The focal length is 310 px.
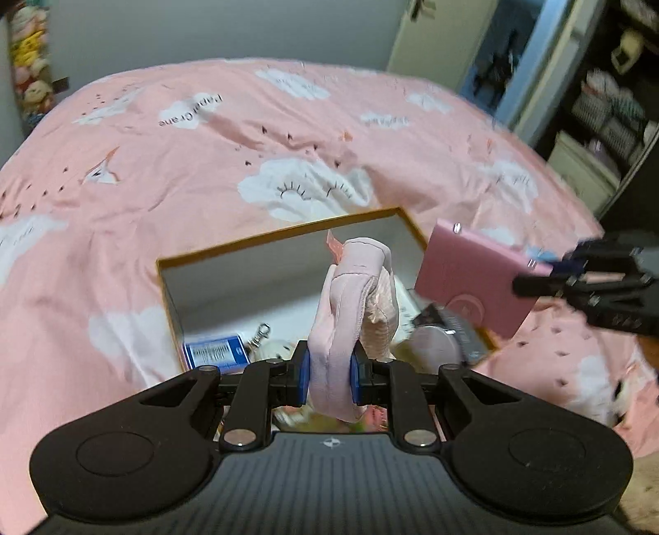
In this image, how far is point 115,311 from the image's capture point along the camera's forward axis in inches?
11.79

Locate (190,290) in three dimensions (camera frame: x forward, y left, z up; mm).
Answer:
(311, 152, -16)

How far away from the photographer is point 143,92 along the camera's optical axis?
0.583 m

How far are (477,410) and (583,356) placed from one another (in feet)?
1.288

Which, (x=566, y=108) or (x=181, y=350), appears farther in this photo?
(x=566, y=108)

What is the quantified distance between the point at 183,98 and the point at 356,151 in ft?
1.538

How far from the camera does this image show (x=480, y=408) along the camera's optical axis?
6.6 cm

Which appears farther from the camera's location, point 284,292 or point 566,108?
point 566,108

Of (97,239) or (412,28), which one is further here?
(412,28)

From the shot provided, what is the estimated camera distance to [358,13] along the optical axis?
1469 millimetres

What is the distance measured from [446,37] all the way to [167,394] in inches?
102.48

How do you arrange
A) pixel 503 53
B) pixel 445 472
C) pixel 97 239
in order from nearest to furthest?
pixel 445 472, pixel 97 239, pixel 503 53

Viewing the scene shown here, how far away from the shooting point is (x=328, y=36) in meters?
1.575

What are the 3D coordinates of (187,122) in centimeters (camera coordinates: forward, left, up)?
(59.8, 33.4, 35.6)

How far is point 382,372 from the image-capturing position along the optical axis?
10.5cm

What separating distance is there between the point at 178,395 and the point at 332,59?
2.237 meters

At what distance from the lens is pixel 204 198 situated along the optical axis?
0.432 m

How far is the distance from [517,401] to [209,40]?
207.9 centimetres

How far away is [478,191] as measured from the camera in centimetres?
53.0

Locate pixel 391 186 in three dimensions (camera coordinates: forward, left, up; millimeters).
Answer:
(500, -103, 150)

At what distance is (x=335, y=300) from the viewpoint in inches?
5.53

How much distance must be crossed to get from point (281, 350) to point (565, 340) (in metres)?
0.374

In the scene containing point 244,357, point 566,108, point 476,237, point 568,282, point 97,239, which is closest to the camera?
point 568,282
